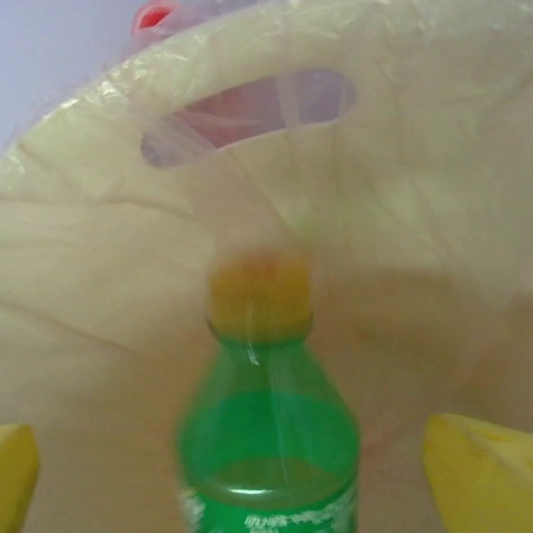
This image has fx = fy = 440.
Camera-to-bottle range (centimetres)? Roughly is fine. 14 cm
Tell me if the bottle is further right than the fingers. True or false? true
